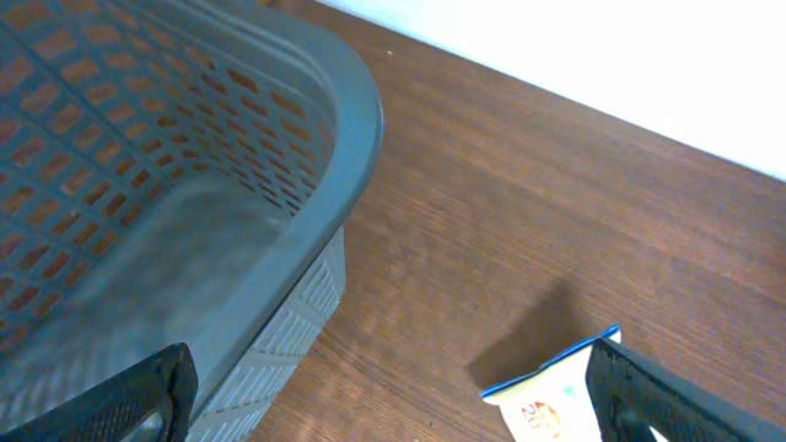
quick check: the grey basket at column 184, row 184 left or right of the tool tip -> left
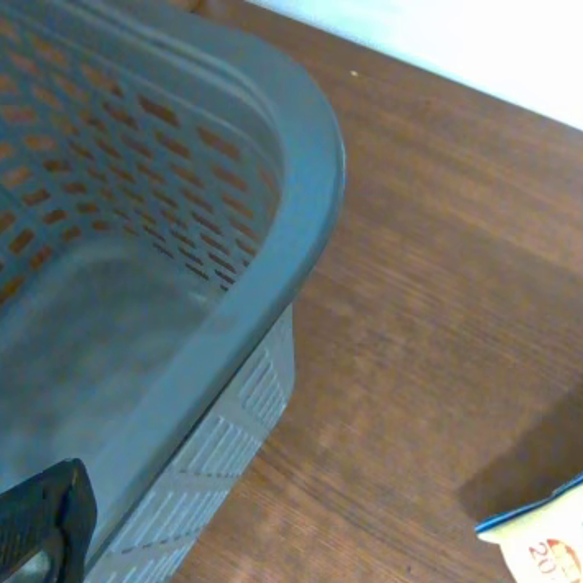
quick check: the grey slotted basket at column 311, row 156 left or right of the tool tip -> left
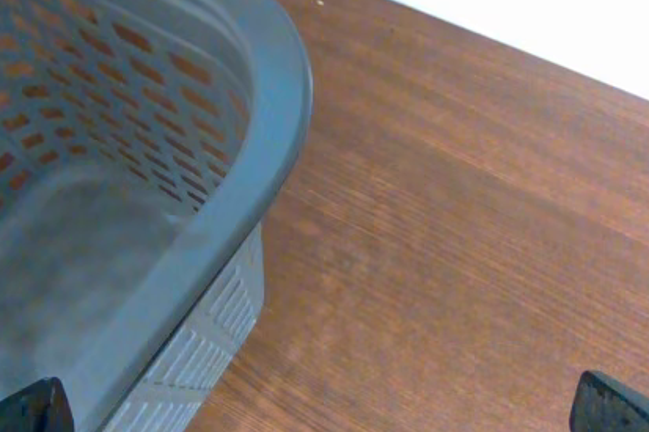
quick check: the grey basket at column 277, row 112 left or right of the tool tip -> left
